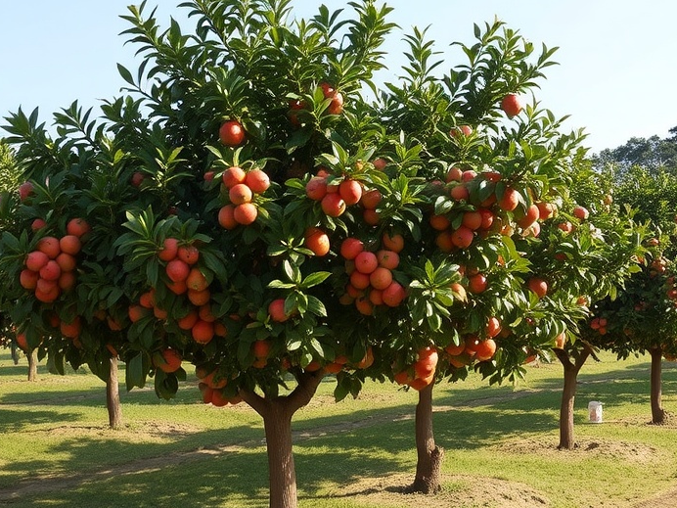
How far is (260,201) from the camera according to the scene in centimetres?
638

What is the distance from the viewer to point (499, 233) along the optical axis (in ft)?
21.7

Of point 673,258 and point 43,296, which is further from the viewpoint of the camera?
point 673,258

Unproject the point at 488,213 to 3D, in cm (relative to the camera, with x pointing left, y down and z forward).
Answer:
(-121, -32, 639)

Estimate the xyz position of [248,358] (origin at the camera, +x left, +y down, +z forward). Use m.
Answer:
(0.70, 0.82, 6.35)

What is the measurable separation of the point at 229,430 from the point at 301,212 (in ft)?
47.5

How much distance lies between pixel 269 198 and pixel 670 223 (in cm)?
1244

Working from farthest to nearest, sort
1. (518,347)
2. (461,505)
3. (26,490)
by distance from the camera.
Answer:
(26,490)
(461,505)
(518,347)

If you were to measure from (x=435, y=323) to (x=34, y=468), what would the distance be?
38.2 ft

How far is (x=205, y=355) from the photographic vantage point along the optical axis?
283 inches

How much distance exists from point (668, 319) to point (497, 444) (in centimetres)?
430

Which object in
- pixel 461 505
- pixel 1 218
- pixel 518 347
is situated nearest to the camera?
pixel 1 218

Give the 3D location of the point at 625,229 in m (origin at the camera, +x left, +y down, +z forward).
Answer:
(-3.97, -0.34, 10.85)

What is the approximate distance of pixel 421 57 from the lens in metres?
8.28

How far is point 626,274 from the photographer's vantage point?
11.8 m

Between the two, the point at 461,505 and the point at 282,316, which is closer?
the point at 282,316

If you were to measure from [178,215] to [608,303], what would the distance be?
11.6 metres

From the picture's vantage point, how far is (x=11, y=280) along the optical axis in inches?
264

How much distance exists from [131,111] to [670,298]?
11.3 meters

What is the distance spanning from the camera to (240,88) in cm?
693

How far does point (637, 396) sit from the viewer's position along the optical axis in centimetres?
2419

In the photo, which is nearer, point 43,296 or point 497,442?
point 43,296

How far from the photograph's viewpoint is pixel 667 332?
1531 centimetres
